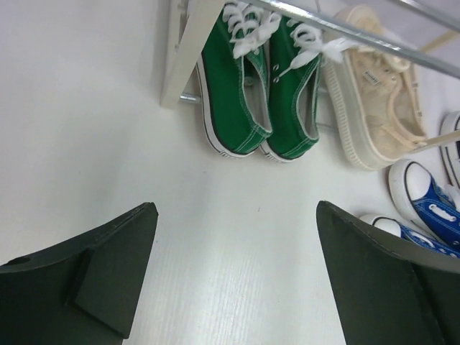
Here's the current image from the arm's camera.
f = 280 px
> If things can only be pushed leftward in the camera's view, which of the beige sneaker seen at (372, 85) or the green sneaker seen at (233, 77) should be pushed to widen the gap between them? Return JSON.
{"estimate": "the green sneaker"}
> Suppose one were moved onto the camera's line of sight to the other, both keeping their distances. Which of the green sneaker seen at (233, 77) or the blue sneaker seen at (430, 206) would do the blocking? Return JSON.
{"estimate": "the green sneaker"}
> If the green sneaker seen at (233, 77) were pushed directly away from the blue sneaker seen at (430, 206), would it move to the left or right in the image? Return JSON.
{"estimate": "left"}
